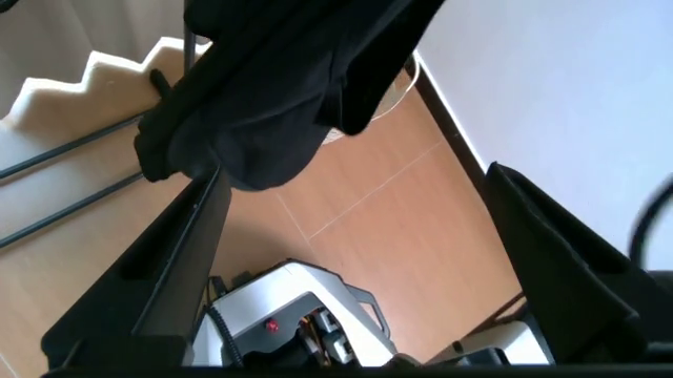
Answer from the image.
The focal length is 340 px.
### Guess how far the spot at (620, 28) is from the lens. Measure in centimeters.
Roughly 97.1 cm from the viewpoint.

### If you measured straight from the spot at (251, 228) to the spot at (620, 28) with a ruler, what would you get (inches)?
It's about 49.4 in.

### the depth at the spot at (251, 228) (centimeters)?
Looks like 118.9 cm.

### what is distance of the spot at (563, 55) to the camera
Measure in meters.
1.111 m from the camera.

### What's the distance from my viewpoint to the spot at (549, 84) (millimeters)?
The depth is 1188 mm.

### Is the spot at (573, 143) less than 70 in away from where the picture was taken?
Yes

